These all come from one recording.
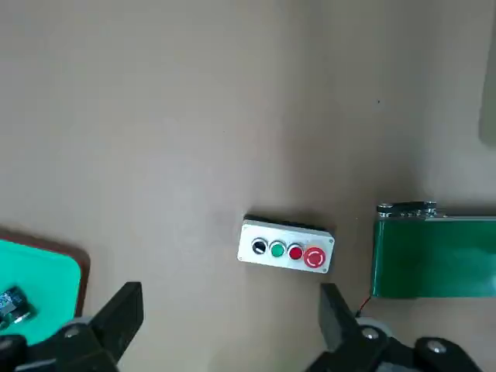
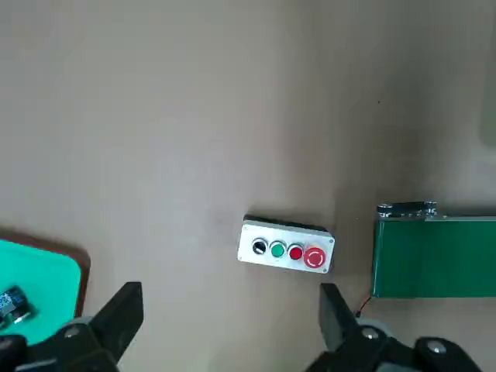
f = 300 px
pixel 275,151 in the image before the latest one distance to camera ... 58.6 cm.
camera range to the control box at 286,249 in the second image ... 54.3 cm.
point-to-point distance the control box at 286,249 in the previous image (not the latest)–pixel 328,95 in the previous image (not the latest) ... 29.9 cm.
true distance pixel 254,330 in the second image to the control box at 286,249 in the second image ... 23.2 cm.
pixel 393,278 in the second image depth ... 55.9 cm.
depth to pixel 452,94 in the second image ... 56.5 cm.
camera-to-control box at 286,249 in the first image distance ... 54.3 cm.
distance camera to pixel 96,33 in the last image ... 54.9 cm.
